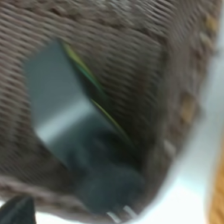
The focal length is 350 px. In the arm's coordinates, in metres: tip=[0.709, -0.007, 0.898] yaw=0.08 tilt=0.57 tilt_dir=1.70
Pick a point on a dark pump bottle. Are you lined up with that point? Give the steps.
Dark pump bottle: at (73, 129)
Going straight down, the gripper lands at: (157, 200)
Error right in the picture ≈ -0.049 m
Error up in the picture ≈ 0.041 m
Picture right, in the arm's axes = (cos(yaw), sin(yaw)) = (cos(0.08), sin(0.08)) = (0.997, 0.080)
Picture up, in the arm's axes = (-sin(yaw), cos(yaw)) = (-0.080, 0.997)
Move = error right · picture right + error up · picture up = -0.049 · (0.997, 0.080) + 0.041 · (-0.080, 0.997) = (-0.052, 0.037) m
Goal = tip + move = (0.709, -0.007) + (-0.052, 0.037) = (0.657, 0.030) m
Length of the move = √((-0.052)² + 0.037²) = 0.064 m
Lined up (within 0.02 m)? 0.064 ≥ 0.02, so no
